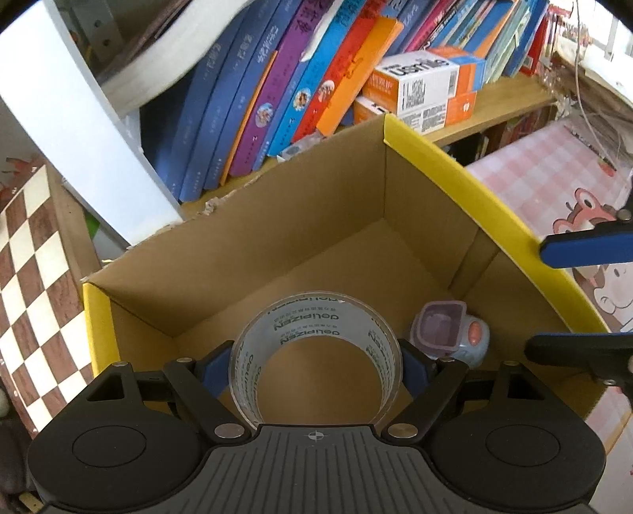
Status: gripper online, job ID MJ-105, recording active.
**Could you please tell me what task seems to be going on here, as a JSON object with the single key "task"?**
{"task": "moving a roll of tape into or out of an open box"}

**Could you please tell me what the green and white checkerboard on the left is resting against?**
The checkerboard is brown and white, not green.

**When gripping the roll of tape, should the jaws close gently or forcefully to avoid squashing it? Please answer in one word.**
Gently

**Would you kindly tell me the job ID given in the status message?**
MJ-105

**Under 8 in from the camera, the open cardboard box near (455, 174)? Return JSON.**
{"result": true}

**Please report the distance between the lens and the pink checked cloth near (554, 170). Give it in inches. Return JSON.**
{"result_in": 11.3}

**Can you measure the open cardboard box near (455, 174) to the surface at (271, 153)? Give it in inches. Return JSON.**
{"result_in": 7.2}

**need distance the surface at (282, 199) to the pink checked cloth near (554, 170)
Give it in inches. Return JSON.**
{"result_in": 14.6}

